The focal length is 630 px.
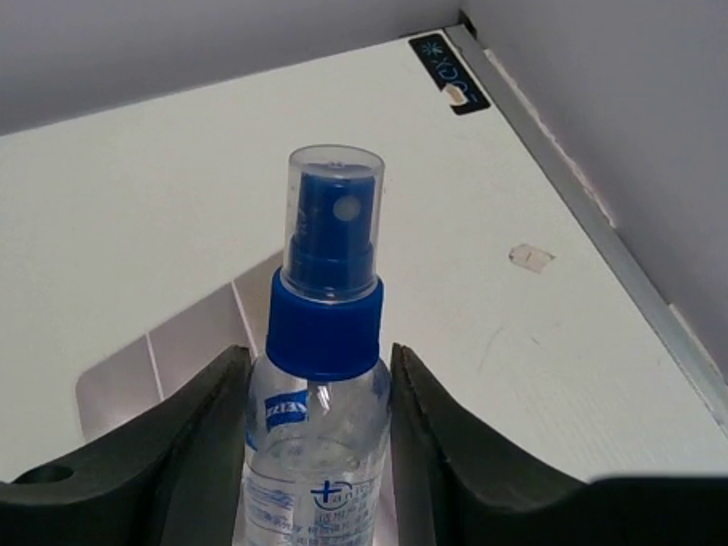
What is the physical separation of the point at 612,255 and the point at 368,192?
418 mm

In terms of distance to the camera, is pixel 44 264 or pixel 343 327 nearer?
pixel 343 327

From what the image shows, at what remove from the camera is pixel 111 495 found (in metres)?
0.063

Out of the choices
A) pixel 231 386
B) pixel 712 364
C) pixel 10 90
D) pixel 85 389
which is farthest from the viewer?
pixel 10 90

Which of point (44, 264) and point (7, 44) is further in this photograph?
point (7, 44)

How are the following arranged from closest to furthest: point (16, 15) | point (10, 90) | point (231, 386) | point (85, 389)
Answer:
point (231, 386), point (85, 389), point (16, 15), point (10, 90)

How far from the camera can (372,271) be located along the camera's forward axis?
0.407 ft

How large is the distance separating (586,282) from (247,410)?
376mm

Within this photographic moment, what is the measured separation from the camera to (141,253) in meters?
0.464

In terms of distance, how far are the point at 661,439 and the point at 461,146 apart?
0.274 metres

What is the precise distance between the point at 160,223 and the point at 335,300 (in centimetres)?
39.2

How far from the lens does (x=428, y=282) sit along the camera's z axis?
456 mm

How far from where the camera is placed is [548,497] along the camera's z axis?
0.226ft

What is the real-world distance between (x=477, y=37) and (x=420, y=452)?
624 millimetres

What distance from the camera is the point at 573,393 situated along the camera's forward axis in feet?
1.348

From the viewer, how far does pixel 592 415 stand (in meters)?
0.403

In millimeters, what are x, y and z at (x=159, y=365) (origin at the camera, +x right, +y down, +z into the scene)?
(-112, 51, 339)

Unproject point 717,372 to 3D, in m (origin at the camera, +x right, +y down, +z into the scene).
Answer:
(0.249, 0.070, 0.443)

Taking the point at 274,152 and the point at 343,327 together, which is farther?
the point at 274,152

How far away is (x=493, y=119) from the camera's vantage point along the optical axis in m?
0.552

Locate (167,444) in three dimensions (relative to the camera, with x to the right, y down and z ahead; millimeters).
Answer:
(-28, 24, 87)

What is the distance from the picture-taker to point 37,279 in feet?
1.473
